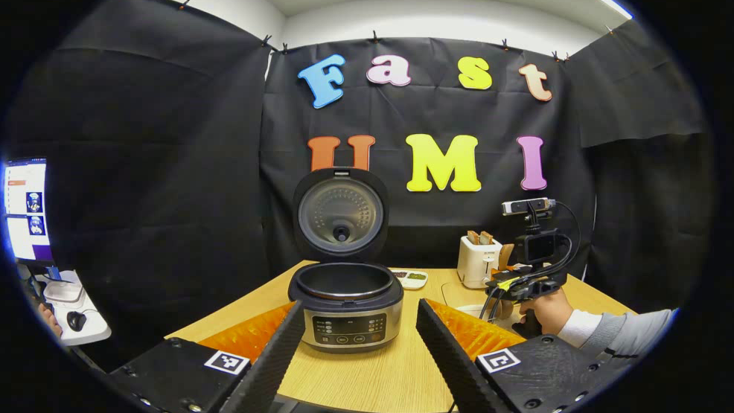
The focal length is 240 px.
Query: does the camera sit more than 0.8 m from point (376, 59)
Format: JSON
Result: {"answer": true}
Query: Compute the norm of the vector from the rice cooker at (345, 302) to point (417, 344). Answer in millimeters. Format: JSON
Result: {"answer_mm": 199}
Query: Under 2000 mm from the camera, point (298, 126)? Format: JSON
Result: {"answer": true}
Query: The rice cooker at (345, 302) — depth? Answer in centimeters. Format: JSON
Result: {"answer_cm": 36}
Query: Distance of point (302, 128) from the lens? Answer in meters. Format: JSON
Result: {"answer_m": 1.11}
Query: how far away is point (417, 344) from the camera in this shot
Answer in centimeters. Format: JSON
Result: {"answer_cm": 40}
